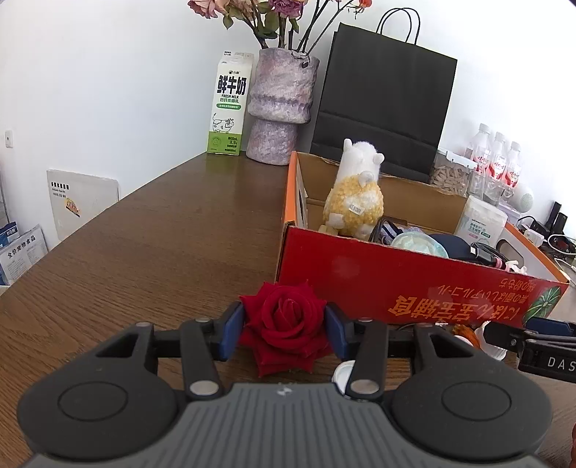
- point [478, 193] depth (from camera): 49.2 cm
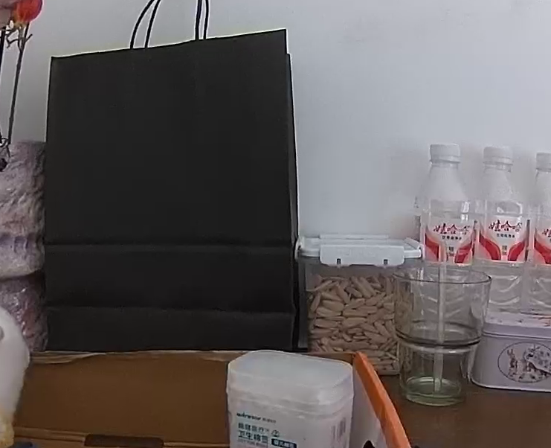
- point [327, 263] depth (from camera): 50.4 cm
